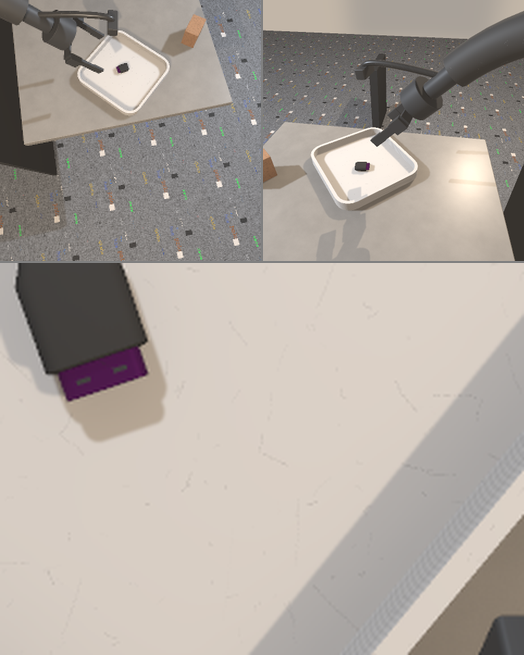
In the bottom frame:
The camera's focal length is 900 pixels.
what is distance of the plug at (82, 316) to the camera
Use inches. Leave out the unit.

9.6

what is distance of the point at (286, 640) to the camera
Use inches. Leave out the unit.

10.6

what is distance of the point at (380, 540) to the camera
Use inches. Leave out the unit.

10.6

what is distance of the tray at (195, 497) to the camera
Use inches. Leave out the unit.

10.4

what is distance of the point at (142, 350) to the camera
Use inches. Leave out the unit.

10.2

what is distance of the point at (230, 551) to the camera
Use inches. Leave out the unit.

10.5

